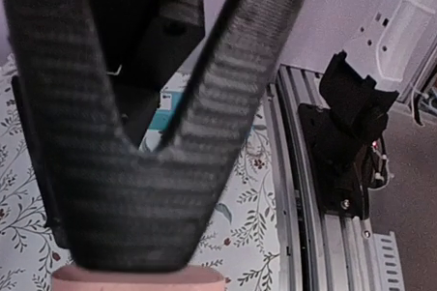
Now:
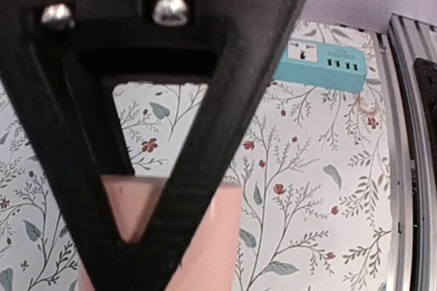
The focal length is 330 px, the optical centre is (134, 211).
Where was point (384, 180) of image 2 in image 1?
[270, 212]
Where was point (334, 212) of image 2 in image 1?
[226, 243]
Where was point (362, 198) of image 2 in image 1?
[251, 229]
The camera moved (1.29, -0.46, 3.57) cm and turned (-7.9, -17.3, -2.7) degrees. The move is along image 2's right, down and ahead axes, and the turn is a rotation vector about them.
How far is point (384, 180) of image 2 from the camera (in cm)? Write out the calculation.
Same point in image 1: (270, 212)
Lens distortion: too large to triangulate
Depth ≈ 25.9 cm
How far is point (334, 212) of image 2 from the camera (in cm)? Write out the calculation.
Same point in image 1: (226, 243)
Lens distortion: too large to triangulate
Depth ≈ 26.4 cm
